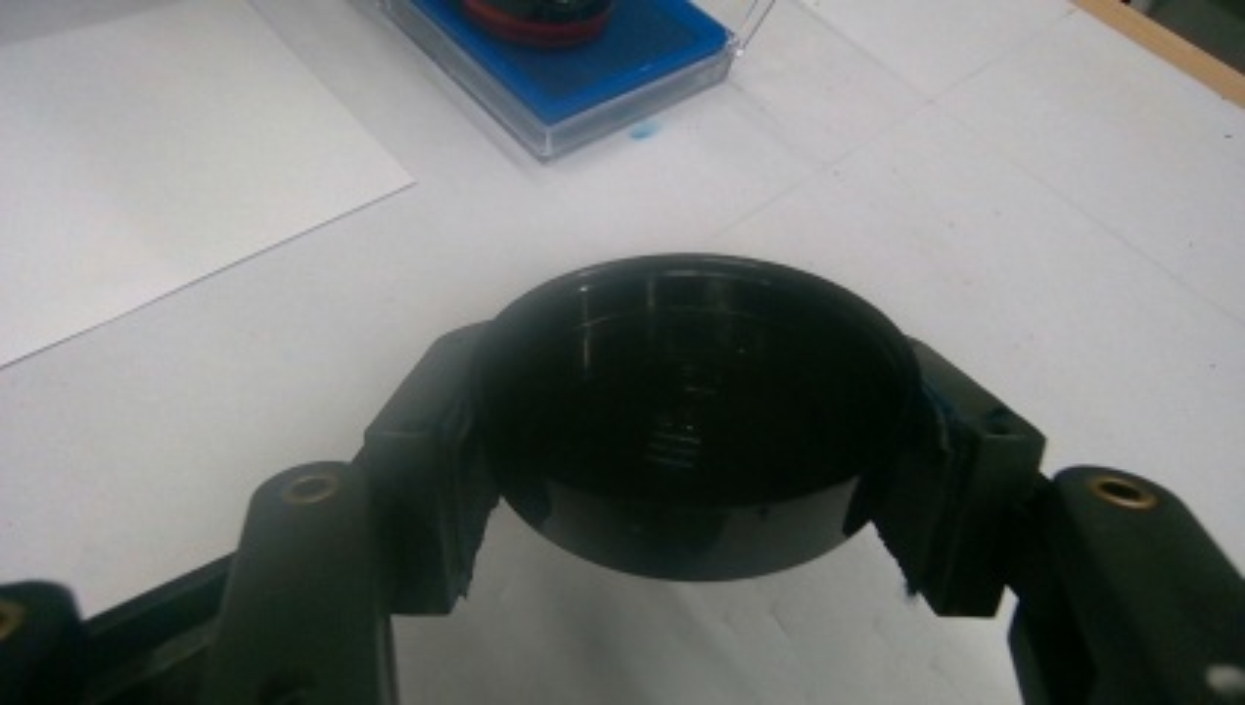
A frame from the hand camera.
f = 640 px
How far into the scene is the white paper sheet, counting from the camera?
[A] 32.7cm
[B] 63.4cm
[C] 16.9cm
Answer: C
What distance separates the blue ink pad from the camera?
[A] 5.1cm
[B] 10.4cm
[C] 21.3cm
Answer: C
